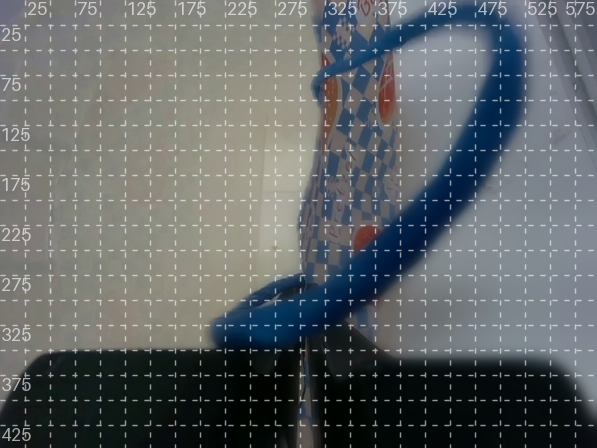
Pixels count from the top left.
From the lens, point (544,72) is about 342 mm away.
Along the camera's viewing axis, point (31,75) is 497 mm out.
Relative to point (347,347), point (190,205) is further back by 389 mm.
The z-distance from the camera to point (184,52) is 497 mm.
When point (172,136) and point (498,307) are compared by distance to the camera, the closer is point (498,307).
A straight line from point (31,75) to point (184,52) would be 212 mm long.
